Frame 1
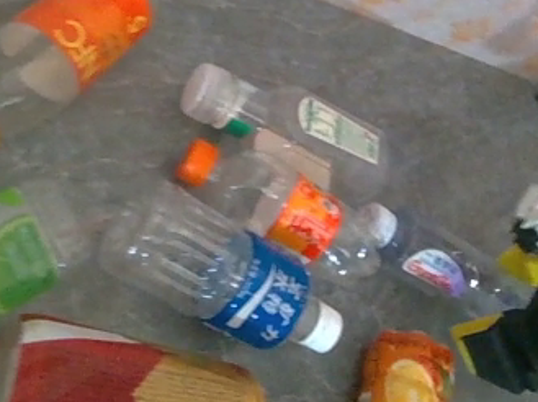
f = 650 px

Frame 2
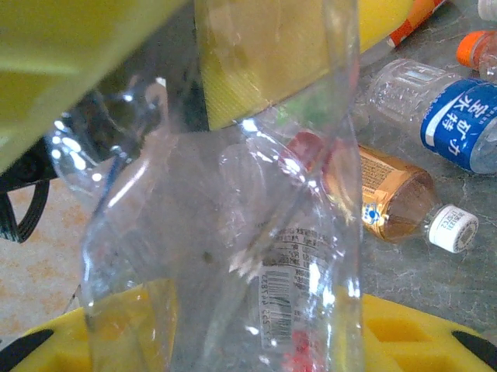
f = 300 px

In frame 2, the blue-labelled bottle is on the right.
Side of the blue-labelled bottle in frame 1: left.
